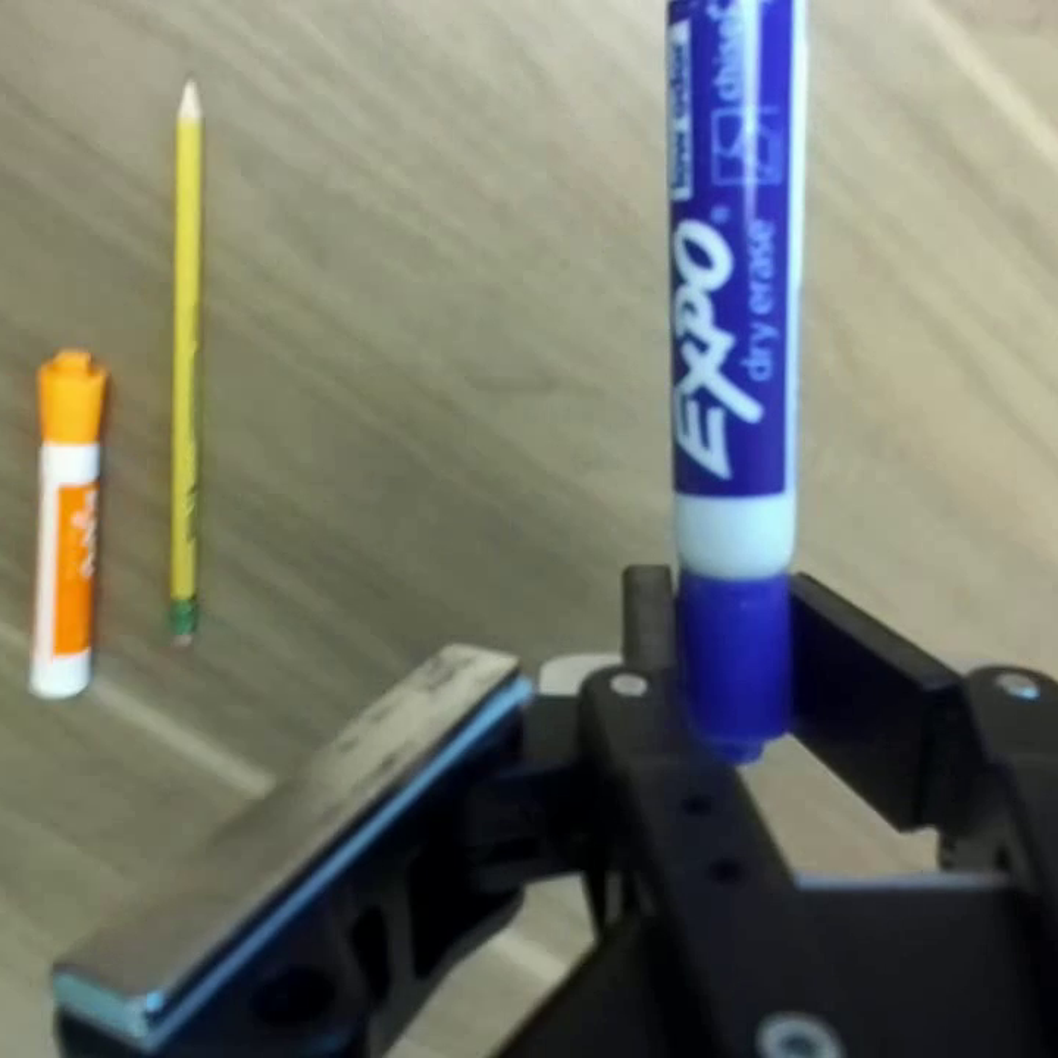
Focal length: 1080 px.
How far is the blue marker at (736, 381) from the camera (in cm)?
15.0
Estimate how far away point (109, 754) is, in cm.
39.4
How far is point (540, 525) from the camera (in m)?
0.363
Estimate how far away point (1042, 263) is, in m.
0.334
